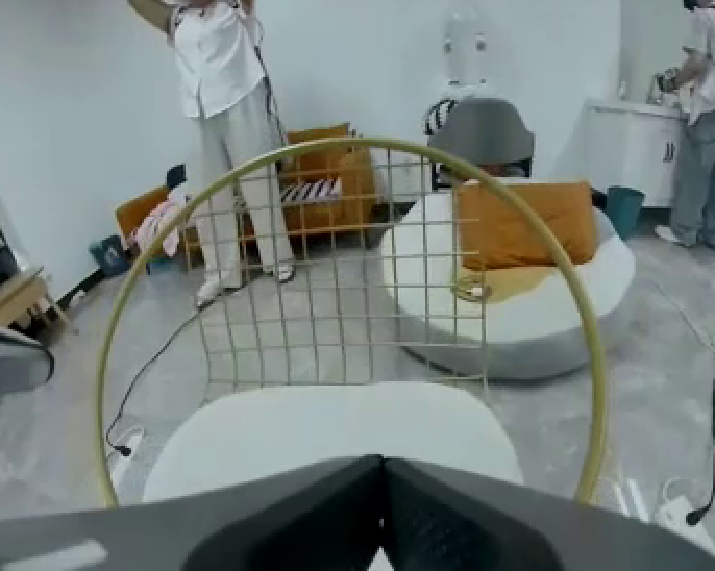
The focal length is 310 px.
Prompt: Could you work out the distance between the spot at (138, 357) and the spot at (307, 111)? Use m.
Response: about 1.81 m

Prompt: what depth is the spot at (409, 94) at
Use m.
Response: about 1.87 m

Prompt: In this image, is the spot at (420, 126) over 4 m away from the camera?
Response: no

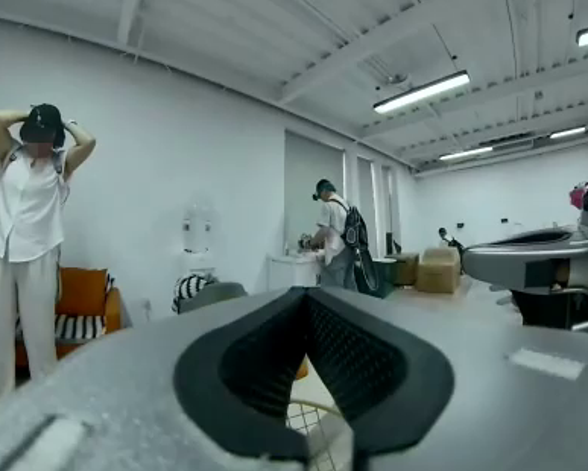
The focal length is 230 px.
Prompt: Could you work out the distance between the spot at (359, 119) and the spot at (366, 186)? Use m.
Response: about 1.36 m

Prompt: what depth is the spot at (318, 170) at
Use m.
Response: about 3.33 m

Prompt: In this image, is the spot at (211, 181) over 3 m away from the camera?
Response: no

